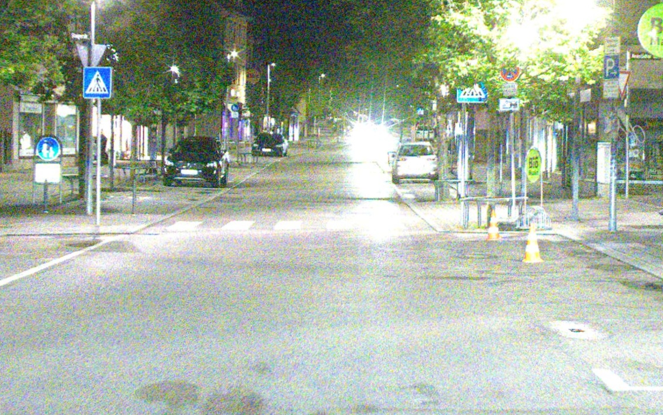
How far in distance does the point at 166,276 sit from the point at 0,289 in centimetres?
296

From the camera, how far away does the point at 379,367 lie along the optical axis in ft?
47.2

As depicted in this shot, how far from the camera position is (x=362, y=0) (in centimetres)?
5378

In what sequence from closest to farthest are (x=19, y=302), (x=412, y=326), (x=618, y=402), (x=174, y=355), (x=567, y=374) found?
1. (x=618, y=402)
2. (x=567, y=374)
3. (x=174, y=355)
4. (x=412, y=326)
5. (x=19, y=302)

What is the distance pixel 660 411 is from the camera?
12101 millimetres

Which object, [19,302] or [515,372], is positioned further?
[19,302]

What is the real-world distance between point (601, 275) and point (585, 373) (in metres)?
10.4

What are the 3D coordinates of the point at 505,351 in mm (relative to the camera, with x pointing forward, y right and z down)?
(15559, 1348, 1106)

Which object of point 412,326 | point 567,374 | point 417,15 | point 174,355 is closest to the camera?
point 567,374

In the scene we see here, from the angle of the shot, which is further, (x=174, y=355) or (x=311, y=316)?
(x=311, y=316)

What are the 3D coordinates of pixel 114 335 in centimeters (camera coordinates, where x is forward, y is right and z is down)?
(1688, -181, 106)

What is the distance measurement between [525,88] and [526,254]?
7.95 meters

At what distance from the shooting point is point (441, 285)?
22.9 meters

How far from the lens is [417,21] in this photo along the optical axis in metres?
52.4

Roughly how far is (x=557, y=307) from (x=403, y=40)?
34.3m

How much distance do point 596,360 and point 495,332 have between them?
2266mm

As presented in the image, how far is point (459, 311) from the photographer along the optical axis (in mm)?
19375

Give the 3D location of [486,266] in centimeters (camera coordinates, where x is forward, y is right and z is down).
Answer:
(2613, 201, 76)

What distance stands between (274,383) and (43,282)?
10.0 metres

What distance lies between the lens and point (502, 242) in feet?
104

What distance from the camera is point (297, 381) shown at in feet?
44.9

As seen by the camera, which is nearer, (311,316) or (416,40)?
(311,316)

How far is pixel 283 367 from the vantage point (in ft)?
47.5
